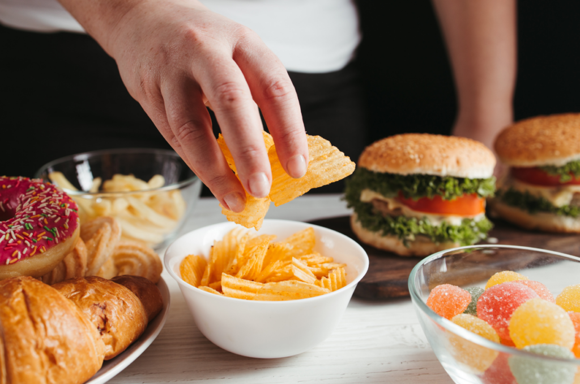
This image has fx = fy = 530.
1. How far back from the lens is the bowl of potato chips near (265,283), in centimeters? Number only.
29.3
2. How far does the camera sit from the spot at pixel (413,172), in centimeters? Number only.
45.2
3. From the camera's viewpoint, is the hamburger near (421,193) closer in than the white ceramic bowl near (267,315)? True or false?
false
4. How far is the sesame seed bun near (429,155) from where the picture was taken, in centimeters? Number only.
45.4
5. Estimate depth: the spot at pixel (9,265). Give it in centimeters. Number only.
27.5
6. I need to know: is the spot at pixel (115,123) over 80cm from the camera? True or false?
false
